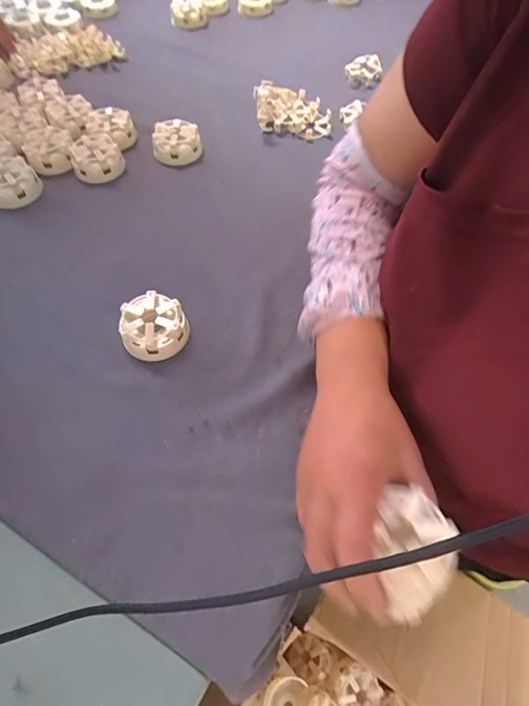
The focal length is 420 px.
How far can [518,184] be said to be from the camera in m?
0.248

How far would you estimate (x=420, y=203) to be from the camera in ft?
0.957

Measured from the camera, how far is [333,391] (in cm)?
31.0

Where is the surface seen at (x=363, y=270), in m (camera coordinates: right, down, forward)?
(0.082, -0.069, 0.346)

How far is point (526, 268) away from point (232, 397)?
255mm

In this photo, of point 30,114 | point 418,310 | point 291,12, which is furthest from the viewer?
point 291,12

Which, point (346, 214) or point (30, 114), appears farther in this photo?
point (30, 114)

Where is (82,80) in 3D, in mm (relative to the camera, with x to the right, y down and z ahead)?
(-317, -475, 728)

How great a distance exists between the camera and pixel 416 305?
0.308 m

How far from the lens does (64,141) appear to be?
57.8 centimetres

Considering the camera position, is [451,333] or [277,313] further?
[277,313]

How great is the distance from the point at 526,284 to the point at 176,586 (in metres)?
0.315

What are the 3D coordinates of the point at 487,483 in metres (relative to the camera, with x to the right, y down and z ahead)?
(0.143, 0.084, 0.268)

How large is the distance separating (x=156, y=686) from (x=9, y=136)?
0.675 m

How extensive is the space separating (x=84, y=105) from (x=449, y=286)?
0.597 meters

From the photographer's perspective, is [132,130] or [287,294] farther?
[132,130]

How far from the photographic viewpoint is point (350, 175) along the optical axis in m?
0.376

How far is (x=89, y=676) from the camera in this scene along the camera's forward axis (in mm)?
292

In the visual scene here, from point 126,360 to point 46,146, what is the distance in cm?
35.4

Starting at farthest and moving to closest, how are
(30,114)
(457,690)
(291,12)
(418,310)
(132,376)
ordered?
(291,12)
(30,114)
(457,690)
(132,376)
(418,310)

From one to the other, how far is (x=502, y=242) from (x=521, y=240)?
12 millimetres

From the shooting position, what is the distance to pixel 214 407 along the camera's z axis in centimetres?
39.0

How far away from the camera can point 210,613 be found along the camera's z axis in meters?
0.302
